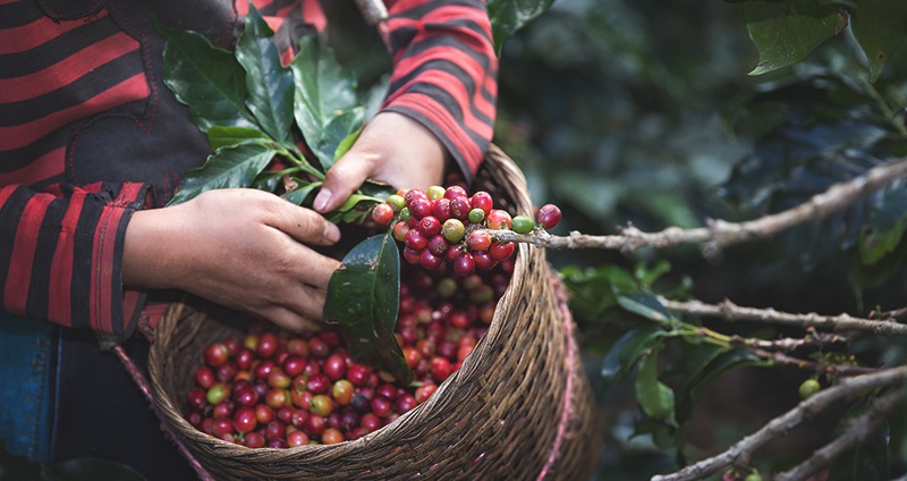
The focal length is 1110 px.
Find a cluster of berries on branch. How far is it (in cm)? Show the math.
Pixel: (456, 226)
Edge pixels: (372, 219), (553, 226)
Size in pixels = √((553 - 372)² + (226 - 219)²) = 181 px
Real size ≈ 11.8 cm
Distance from the camera = focal length · real size / size in pixels = 1110 · 11.8 / 181 = 72.4 cm
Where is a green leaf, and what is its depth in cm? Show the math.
Pixel: (369, 304)
Edge pixels: (362, 242), (378, 366)
Size in pixels = √((378 - 362)² + (366 - 242)²) = 125 px
Real size ≈ 8.7 cm
Distance from the camera = focal length · real size / size in pixels = 1110 · 8.7 / 125 = 77.3 cm
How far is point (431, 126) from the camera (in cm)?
81.6
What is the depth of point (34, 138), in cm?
77.2
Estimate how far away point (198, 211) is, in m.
0.747
